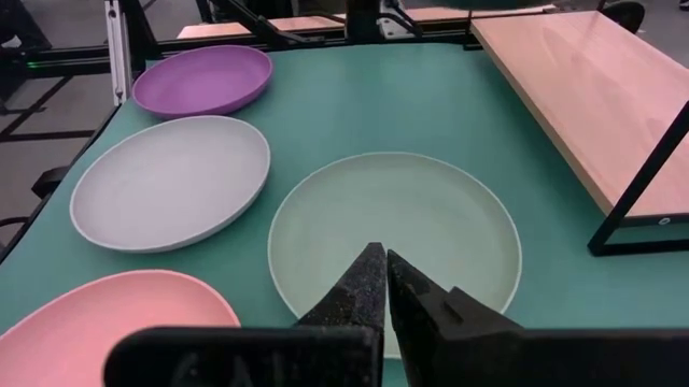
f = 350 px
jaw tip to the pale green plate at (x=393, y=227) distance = 20 centimetres
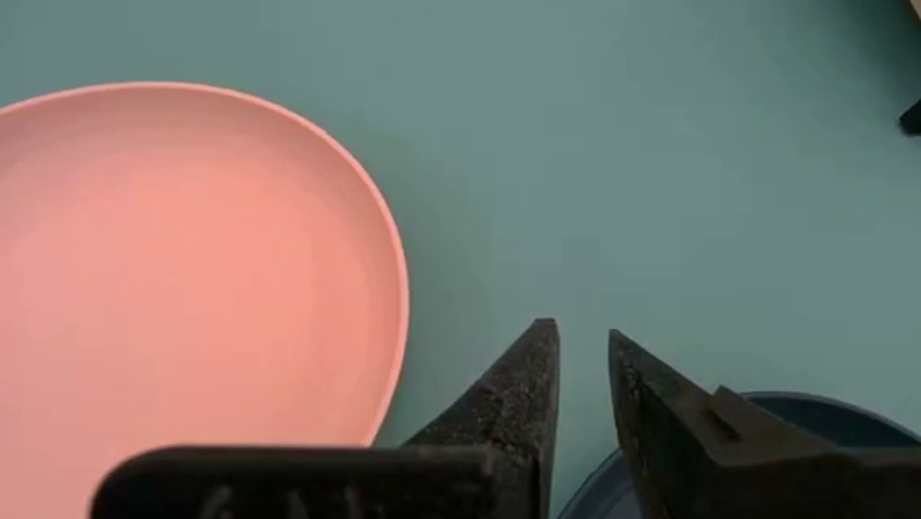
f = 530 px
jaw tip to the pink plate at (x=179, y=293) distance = 17 centimetres
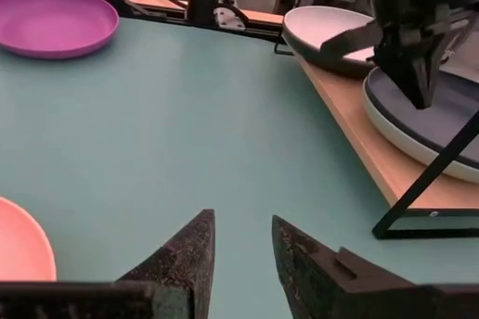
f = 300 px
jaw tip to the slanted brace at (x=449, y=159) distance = 20 centimetres
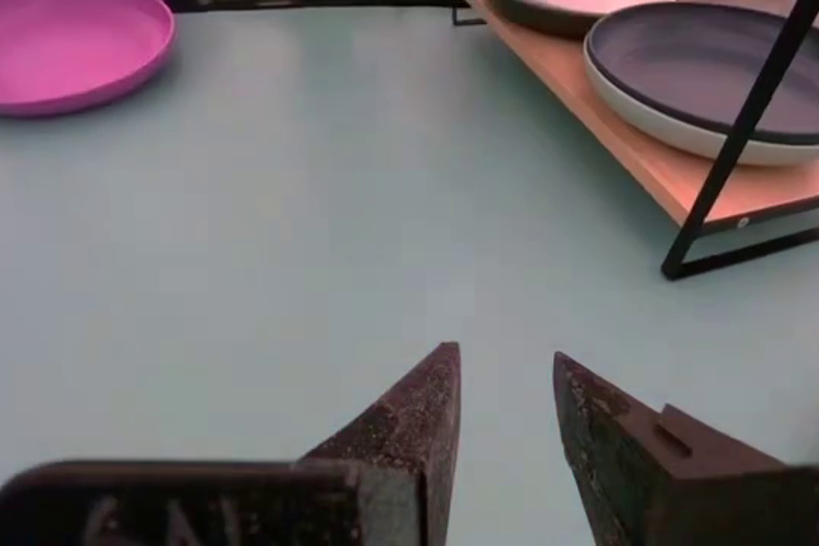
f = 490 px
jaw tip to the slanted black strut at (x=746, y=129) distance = 20 centimetres
